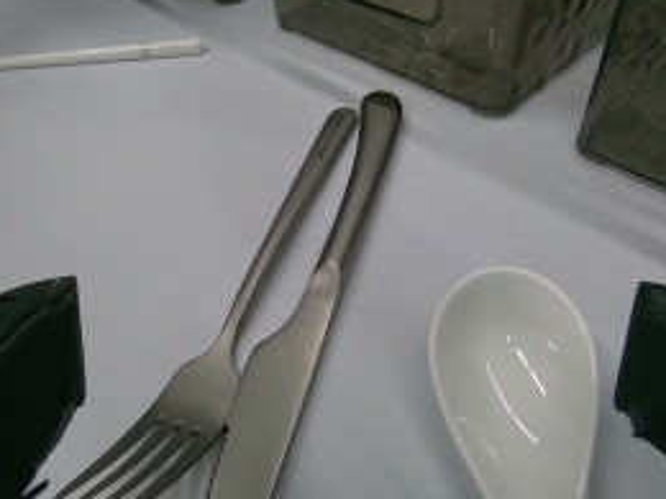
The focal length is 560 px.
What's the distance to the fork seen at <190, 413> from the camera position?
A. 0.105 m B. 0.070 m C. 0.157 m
C
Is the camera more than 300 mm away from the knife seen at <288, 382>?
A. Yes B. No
B
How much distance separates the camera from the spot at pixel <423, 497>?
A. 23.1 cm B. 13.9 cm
B
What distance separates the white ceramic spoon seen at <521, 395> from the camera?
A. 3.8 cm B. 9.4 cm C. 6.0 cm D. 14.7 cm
D
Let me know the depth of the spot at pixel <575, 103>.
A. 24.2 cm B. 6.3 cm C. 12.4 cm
A
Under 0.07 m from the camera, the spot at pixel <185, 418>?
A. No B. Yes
A
